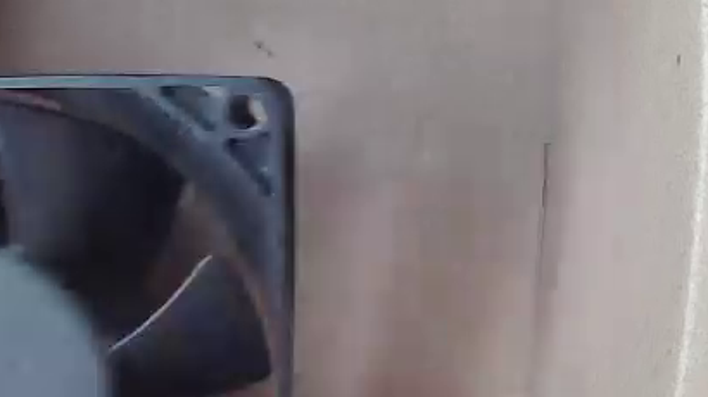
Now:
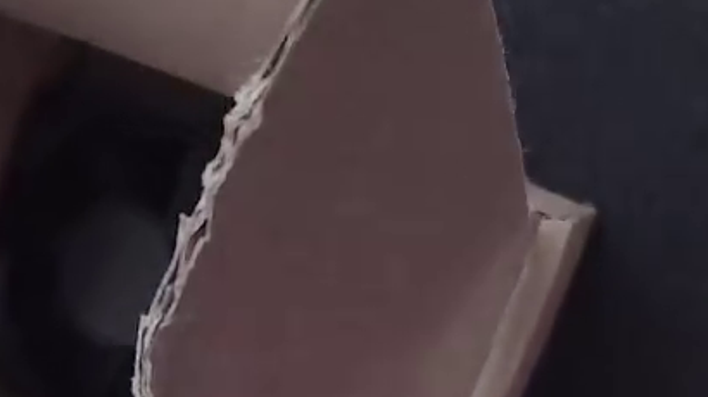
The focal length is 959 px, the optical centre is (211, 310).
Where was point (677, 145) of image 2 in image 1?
out of view
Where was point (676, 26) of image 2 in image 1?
out of view
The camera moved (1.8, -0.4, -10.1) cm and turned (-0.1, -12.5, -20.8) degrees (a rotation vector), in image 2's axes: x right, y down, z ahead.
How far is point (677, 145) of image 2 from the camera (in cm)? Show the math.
Match in image 1: out of view, so can't triangulate
Depth ~ 23.1 cm
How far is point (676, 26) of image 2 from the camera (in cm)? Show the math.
Match in image 1: out of view, so can't triangulate
Depth ~ 22.6 cm
